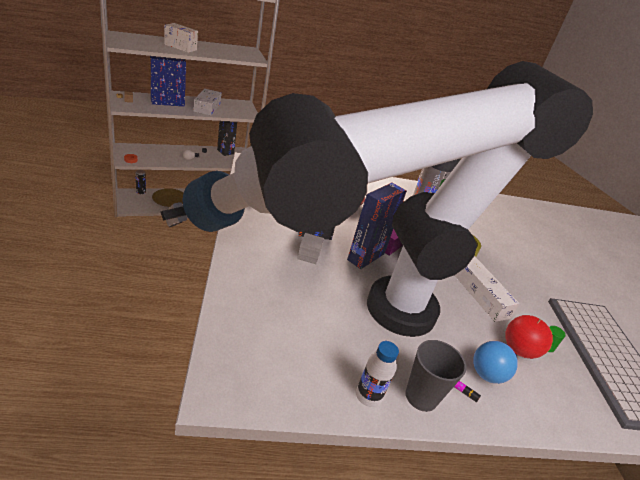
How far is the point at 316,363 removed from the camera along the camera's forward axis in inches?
30.00

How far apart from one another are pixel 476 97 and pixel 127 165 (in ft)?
6.89

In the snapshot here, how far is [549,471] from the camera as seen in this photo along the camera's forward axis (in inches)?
69.70

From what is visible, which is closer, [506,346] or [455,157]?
[455,157]

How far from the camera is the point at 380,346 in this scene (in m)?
0.67

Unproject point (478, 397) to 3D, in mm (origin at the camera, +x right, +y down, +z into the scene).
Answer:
(254, 253, 755)

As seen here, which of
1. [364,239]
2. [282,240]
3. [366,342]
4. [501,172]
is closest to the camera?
[501,172]

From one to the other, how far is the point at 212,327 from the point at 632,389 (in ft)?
2.44

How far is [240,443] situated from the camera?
1.62 metres

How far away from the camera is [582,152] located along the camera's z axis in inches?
167.38

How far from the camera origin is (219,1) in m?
3.37

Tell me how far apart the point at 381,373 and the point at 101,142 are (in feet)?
9.64

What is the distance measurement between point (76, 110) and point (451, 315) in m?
3.31

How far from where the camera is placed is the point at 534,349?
826mm

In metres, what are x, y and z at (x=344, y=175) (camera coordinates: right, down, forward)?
(0.023, -0.061, 0.447)

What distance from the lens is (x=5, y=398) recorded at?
1581mm

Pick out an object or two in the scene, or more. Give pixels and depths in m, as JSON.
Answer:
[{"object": "box", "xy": [375, 224], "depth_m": 0.914}, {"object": "keyboard", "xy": [604, 356], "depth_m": 0.890}]

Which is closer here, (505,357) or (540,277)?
(505,357)
